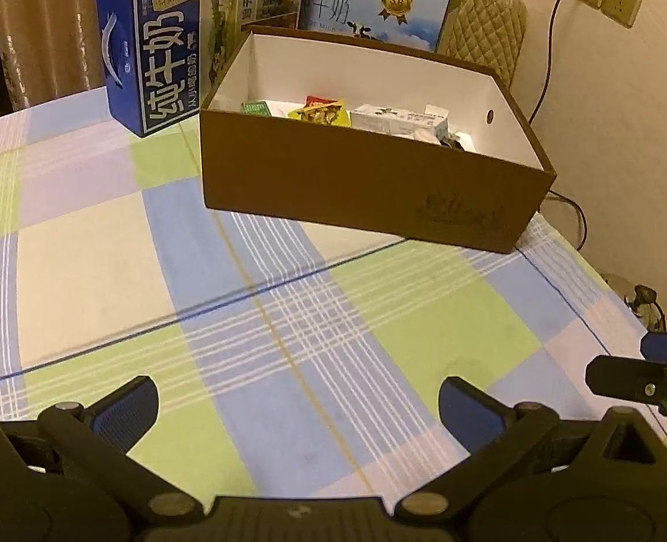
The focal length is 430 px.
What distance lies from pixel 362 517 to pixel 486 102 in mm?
600

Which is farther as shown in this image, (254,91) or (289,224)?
(254,91)

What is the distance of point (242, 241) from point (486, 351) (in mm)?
252

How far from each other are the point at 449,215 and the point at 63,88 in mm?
1466

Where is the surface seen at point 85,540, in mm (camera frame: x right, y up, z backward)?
(-34, -38, -45)

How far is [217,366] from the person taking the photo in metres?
0.325

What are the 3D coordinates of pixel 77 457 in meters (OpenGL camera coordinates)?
(-0.049, -0.036, -0.067)

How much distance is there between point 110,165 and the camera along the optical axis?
0.452 metres

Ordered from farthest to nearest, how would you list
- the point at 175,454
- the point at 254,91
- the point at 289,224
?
the point at 254,91, the point at 289,224, the point at 175,454

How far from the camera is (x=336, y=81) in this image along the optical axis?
562 millimetres

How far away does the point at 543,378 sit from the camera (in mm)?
361

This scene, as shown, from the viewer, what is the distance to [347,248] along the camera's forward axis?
1.409ft

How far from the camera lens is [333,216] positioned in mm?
434

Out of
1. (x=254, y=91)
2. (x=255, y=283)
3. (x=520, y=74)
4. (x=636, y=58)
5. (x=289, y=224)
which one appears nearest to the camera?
(x=255, y=283)

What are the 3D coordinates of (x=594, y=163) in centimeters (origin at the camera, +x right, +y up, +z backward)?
(59.7, 24.4, -83.2)

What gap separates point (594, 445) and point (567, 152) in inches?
39.89

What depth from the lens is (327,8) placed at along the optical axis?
57.3cm

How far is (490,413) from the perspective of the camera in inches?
4.04

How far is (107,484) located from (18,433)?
0.033 meters

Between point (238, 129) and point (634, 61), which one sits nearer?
point (238, 129)

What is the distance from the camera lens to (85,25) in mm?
1094

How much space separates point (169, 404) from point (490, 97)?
539 mm
